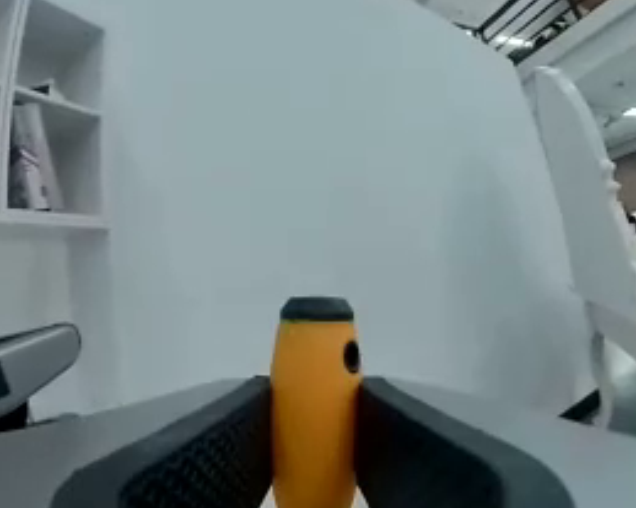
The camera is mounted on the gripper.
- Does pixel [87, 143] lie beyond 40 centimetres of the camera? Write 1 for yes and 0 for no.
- 1
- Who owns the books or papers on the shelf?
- The photo can't show who owns them.
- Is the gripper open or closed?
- Closed around an object.
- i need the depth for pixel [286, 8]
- 135.3 centimetres.
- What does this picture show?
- A gripper with dark jaws holds an orange, black-ended object in front of a plain white surface, with white shelves on the left and a white piece of furniture on the right.
